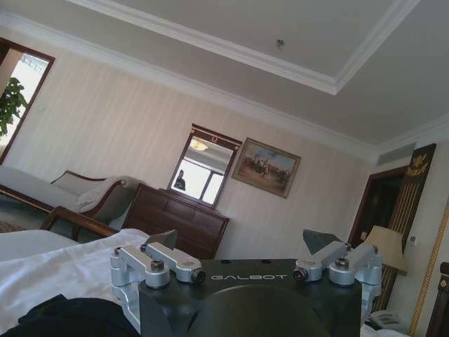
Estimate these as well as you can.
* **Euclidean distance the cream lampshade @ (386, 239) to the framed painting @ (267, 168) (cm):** 178.2
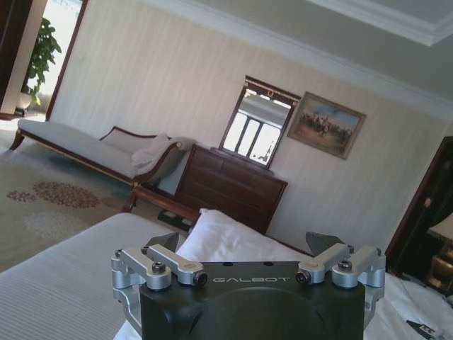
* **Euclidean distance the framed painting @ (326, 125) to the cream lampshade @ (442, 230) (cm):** 171.9
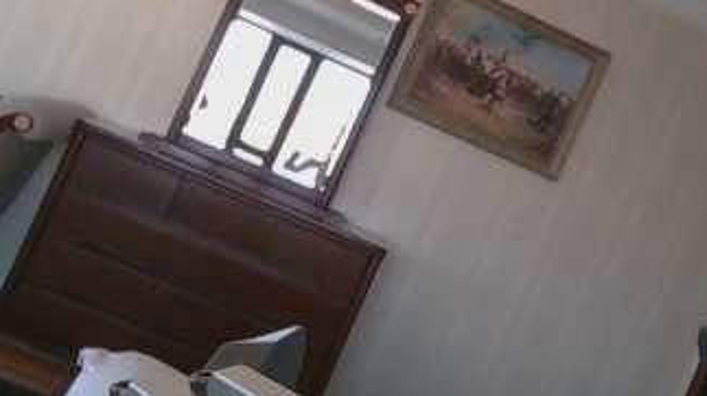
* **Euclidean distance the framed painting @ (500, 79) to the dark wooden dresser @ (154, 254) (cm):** 156.2
